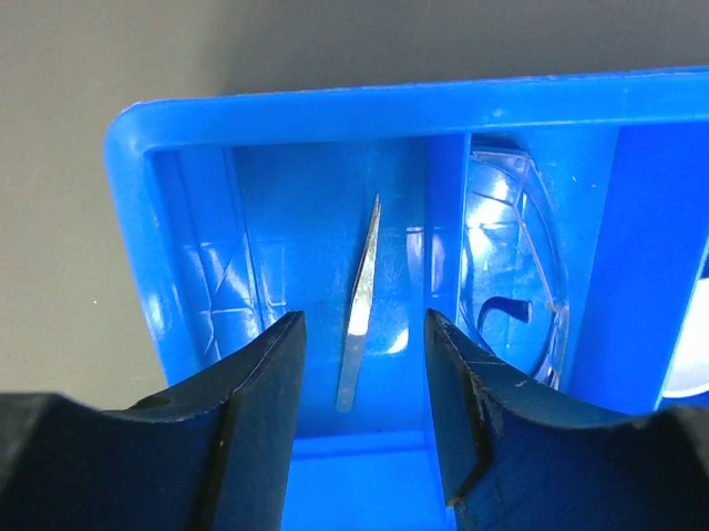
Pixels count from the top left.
Query: Lateral shift needed to align the end effector with the blue bin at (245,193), in cm?
Result: left by 5.1
Query: How far away along the pointing direction is the blue bin from the gripper fingertips, in cm? Number only.
Result: 6.2
